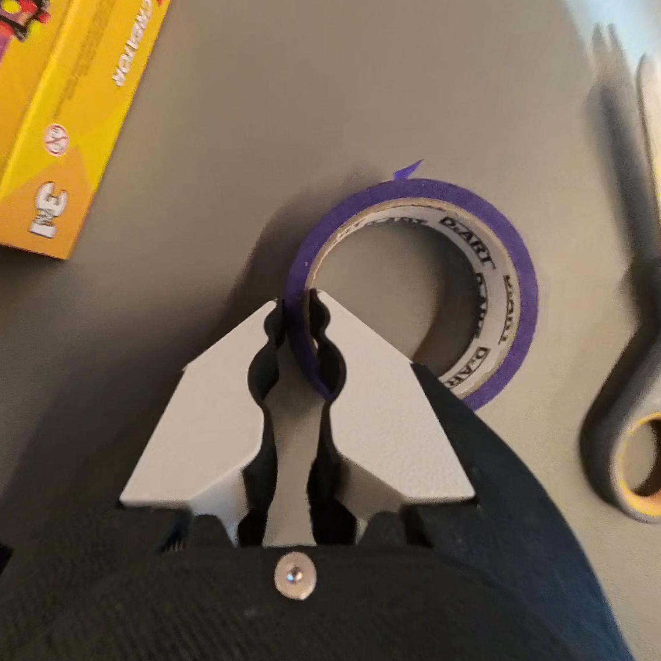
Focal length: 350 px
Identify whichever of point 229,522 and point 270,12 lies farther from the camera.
point 270,12
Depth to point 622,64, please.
approximately 171 millimetres
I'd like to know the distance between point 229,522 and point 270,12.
approximately 201 millimetres
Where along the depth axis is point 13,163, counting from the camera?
approximately 109 millimetres
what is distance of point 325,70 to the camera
approximately 159 millimetres
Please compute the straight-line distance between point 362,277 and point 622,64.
approximately 151 millimetres
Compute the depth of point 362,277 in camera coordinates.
approximately 162 millimetres
